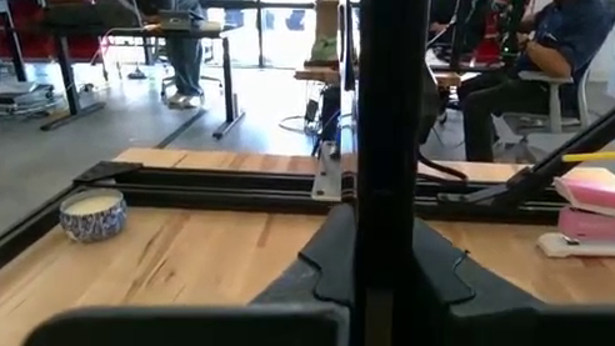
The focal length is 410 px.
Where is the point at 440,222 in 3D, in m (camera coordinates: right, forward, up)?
(0.154, 0.461, -0.058)

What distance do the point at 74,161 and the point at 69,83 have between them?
4.093 feet

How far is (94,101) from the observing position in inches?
159.83

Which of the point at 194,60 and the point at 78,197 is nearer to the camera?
the point at 78,197

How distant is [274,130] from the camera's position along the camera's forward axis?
329.8 cm

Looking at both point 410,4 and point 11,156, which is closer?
point 410,4

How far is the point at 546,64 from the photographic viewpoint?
6.459 ft

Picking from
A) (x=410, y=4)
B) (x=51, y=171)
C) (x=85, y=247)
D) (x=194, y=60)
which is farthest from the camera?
(x=194, y=60)

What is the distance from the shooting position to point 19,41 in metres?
4.022

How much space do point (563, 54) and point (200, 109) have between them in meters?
2.917

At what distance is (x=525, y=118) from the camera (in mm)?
2240

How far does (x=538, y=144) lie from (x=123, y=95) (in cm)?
392.5

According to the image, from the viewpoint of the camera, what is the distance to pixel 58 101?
12.985ft

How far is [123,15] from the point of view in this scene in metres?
3.142

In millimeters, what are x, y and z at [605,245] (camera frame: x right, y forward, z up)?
(304, 392, -74)

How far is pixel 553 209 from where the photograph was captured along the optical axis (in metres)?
0.443

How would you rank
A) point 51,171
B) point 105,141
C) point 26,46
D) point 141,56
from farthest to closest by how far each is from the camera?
point 141,56 → point 26,46 → point 105,141 → point 51,171

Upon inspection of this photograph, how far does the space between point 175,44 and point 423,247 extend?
370.8 centimetres

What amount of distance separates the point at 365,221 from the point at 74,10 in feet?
12.804

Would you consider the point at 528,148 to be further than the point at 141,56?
No

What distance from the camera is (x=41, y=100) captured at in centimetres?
387.7

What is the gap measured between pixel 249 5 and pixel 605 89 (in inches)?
142.34

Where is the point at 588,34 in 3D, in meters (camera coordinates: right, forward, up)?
(1.431, 1.922, 0.707)
